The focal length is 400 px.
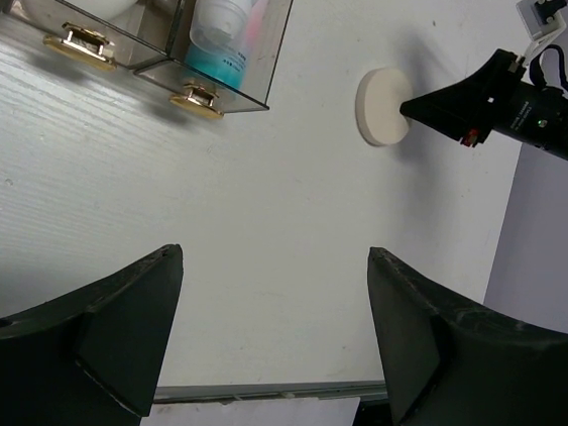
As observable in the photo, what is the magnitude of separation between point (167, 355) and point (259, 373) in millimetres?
110

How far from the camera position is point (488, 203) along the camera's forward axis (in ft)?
2.300

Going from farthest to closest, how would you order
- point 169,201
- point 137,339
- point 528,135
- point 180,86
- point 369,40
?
1. point 369,40
2. point 528,135
3. point 169,201
4. point 180,86
5. point 137,339

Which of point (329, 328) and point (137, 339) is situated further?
point (329, 328)

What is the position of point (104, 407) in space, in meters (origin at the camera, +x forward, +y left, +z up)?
(0.089, 0.040, -0.044)

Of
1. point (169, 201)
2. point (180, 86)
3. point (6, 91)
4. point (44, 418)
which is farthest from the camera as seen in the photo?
point (169, 201)

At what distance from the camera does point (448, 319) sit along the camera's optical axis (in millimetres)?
79

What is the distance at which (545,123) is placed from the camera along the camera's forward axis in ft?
1.277

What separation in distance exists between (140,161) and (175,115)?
4.5cm

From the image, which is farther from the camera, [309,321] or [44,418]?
[309,321]

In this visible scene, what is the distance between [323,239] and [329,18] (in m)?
0.229

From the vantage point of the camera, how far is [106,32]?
218 millimetres

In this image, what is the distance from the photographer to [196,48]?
27.0cm

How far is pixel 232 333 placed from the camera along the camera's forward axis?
374 mm

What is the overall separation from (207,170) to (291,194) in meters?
0.097

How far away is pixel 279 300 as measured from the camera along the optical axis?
0.407 m

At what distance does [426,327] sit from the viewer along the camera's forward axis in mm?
84

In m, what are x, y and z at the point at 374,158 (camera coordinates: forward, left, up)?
(0.473, -0.109, 0.065)

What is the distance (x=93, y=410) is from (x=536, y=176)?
2.947ft

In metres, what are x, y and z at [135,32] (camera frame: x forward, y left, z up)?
(0.279, 0.105, 0.128)

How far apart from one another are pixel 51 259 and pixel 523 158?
863 millimetres

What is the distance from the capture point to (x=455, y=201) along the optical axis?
2.026 feet

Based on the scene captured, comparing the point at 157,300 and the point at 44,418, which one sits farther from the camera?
the point at 157,300
